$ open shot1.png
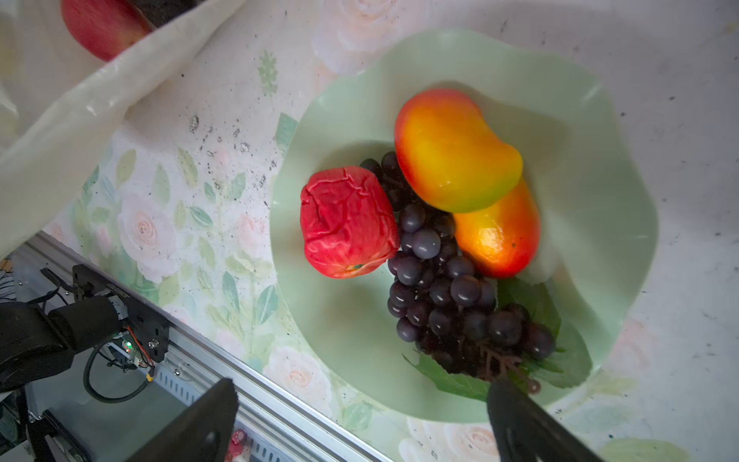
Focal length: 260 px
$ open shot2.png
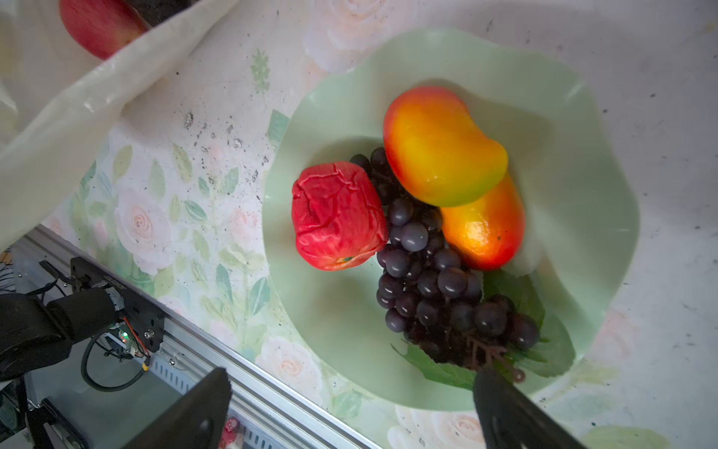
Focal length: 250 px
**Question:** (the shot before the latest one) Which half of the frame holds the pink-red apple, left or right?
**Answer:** Left

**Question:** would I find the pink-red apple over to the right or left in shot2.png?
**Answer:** Left

